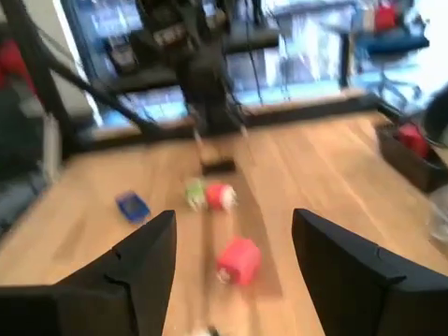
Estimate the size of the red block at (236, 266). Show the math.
Physical span ≈ 5.1 cm
Edges: (226, 281), (254, 243)
Apparent span = √((254 − 226)² + (281 − 243)²) = 47 px
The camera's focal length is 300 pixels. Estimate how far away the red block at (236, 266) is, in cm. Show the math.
Depth = focal length × physical span / apparent span = 300 × 5.1 / 47 = 32.6 cm
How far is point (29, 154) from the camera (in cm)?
74.3
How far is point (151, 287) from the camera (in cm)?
7.3
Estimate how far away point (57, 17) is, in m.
2.75
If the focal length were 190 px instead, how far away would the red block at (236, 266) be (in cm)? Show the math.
Depth = focal length × physical span / apparent span = 190 × 5.1 / 47 = 20.6 cm
